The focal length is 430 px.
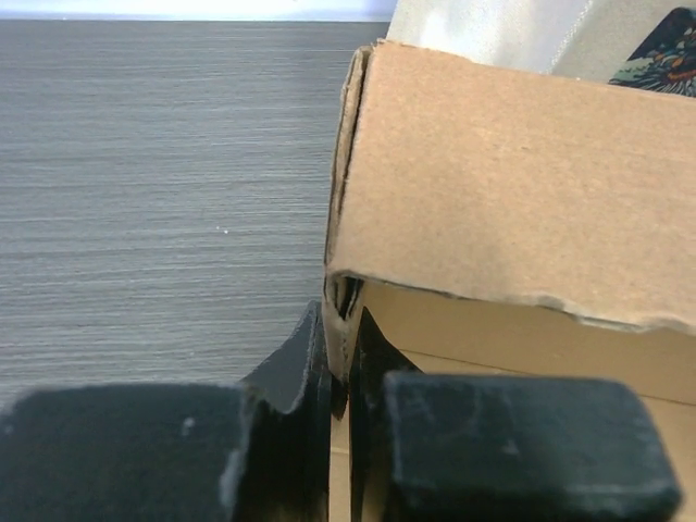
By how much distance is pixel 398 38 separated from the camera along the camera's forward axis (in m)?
0.280

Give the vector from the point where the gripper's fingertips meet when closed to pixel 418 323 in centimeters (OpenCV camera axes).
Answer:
(3.6, 1.0, 5.4)

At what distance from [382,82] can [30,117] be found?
35.2 centimetres

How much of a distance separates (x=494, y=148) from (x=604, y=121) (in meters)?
0.027

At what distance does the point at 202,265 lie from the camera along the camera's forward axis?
0.882ft

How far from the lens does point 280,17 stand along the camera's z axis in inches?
15.54

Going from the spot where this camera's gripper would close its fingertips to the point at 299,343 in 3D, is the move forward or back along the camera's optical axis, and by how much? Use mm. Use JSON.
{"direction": "back", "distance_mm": 45}

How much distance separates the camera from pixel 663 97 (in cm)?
9.5

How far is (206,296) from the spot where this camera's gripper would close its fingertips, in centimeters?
13.8

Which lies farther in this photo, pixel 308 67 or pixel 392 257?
pixel 308 67

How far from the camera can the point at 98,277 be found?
263 mm

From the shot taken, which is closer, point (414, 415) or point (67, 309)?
point (414, 415)

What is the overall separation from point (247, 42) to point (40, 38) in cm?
18.0

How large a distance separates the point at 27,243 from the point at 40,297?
0.043 metres

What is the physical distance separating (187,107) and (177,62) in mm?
56

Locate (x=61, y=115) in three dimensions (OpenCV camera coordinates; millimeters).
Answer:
(-222, -114, 326)

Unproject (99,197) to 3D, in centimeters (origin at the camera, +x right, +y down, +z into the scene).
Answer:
(-17.1, -4.5, 29.1)

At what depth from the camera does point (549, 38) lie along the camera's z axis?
164 millimetres

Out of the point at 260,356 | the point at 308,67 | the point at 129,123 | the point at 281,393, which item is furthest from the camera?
the point at 308,67

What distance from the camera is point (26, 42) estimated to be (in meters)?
0.366

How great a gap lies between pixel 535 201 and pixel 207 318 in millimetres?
214

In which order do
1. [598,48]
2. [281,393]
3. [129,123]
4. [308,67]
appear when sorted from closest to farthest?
[281,393] < [598,48] < [129,123] < [308,67]

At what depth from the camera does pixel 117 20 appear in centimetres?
38.5

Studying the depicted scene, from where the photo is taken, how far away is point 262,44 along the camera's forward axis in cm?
37.3

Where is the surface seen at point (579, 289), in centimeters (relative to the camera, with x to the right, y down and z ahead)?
(4.1, 0.5, 7.6)

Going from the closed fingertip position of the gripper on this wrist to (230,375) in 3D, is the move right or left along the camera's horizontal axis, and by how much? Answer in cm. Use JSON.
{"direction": "left", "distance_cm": 6.3}

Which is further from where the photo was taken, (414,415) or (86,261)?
(86,261)
